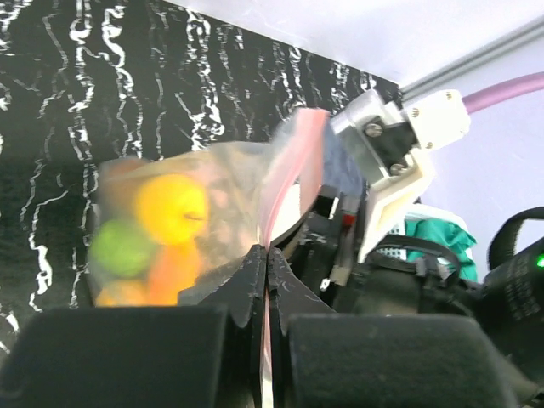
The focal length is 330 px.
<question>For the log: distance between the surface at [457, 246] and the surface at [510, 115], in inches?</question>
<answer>About 13.1 inches.</answer>
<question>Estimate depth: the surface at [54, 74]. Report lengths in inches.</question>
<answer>About 16.1 inches.</answer>
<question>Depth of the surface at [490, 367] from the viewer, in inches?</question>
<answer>About 1.2 inches.</answer>
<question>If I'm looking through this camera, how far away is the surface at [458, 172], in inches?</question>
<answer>About 32.8 inches.</answer>
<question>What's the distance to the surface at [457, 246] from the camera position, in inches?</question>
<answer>About 27.1 inches.</answer>
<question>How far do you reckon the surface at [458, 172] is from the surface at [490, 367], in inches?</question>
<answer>About 36.4 inches.</answer>
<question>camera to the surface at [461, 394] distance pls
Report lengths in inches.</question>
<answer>About 1.1 inches.</answer>
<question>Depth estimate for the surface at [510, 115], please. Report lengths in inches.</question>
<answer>About 29.3 inches.</answer>
